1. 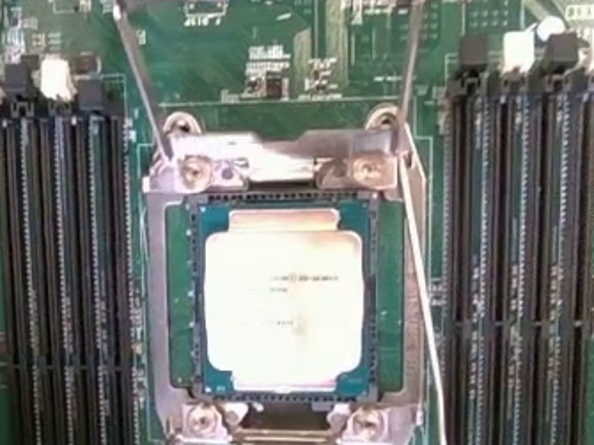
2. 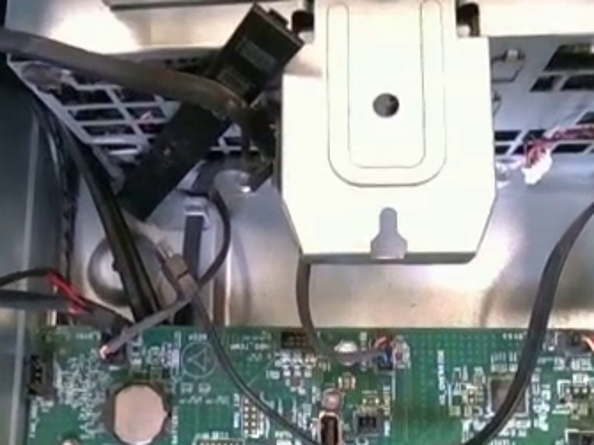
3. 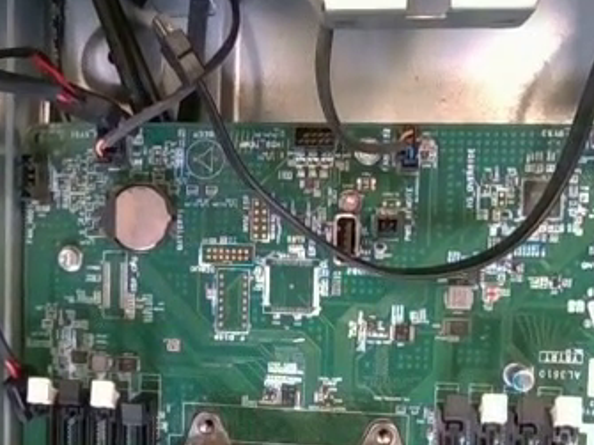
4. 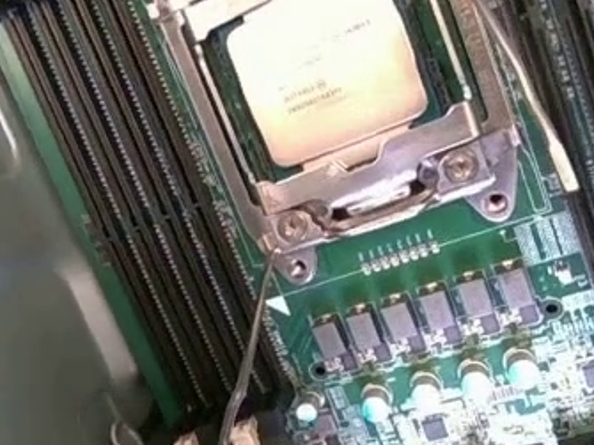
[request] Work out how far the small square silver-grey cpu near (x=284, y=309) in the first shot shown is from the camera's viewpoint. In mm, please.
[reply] Roughly 188 mm
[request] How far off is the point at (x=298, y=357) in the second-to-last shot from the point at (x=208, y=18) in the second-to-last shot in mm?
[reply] Roughly 117 mm
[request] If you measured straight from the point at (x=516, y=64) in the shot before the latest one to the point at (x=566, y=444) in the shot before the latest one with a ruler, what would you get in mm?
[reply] Roughly 118 mm
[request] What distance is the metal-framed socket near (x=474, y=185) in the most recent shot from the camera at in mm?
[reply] Roughly 181 mm
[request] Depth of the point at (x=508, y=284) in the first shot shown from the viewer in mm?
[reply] Roughly 190 mm
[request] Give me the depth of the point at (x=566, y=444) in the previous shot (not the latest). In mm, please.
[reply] Roughly 211 mm
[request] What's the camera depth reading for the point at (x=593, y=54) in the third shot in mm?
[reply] Roughly 231 mm
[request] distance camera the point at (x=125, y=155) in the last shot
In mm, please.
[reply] Roughly 204 mm
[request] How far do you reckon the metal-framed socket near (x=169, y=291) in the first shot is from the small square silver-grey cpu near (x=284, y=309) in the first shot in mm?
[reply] Roughly 34 mm
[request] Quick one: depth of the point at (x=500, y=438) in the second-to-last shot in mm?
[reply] Roughly 211 mm
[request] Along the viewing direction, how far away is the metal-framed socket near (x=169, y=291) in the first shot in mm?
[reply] Roughly 196 mm
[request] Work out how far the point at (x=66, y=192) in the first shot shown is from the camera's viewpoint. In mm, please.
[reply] Roughly 193 mm
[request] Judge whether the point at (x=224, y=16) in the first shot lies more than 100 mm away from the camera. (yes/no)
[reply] Yes
